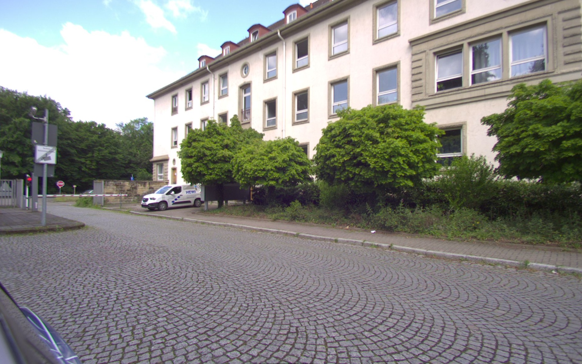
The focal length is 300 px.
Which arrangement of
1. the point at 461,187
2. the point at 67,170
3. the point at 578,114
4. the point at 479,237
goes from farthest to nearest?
1. the point at 67,170
2. the point at 461,187
3. the point at 479,237
4. the point at 578,114

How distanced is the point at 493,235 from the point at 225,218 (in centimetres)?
1196

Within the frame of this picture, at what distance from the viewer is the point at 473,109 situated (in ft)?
43.0

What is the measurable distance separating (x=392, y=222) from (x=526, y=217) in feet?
12.6

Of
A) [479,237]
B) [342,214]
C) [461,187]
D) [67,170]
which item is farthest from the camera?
[67,170]

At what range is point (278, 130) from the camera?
21341mm

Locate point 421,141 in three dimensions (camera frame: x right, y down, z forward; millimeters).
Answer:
(4478, -1266, 10018)

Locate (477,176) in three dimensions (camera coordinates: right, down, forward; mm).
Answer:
(6244, -133, 9864)

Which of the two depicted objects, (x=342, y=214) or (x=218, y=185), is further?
(x=218, y=185)

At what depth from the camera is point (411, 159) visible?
380 inches

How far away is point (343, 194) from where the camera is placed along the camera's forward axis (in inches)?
563

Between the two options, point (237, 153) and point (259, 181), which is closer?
point (259, 181)

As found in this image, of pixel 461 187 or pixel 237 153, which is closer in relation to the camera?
pixel 461 187

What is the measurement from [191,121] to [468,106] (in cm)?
2416

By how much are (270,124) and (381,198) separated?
13.5m

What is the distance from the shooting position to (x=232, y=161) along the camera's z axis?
50.6 feet

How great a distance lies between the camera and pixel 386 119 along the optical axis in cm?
1021

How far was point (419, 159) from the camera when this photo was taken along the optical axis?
943 cm

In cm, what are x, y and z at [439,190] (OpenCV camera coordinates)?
(642, 37, 1265)

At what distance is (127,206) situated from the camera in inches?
1072

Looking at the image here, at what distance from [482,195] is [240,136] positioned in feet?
42.1

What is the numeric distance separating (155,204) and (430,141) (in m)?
17.5

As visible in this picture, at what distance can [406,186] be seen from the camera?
379 inches
